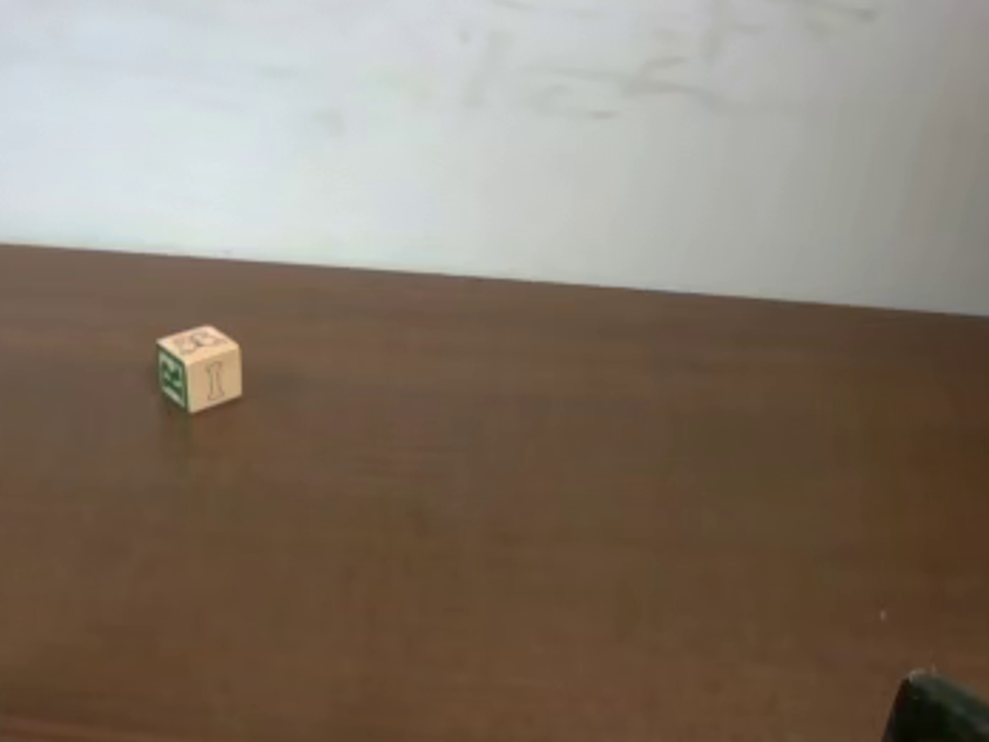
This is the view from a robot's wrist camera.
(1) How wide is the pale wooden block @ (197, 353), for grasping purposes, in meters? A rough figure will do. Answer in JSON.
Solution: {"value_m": 0.04}
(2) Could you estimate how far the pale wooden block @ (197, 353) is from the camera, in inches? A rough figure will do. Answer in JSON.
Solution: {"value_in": 18}
